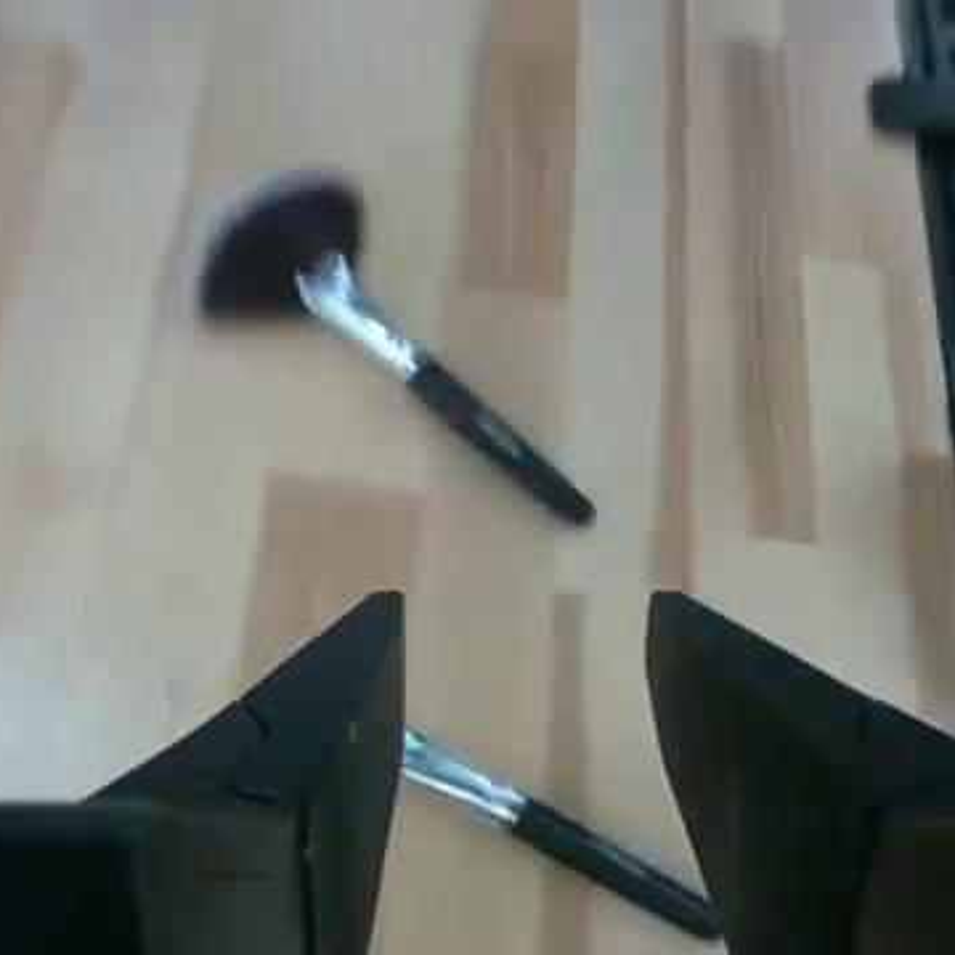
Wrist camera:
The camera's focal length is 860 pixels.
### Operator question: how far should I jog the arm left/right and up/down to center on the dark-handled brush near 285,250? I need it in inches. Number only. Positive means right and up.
-2.6, 1.3

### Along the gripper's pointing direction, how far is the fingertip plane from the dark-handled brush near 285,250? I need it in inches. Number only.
7.4

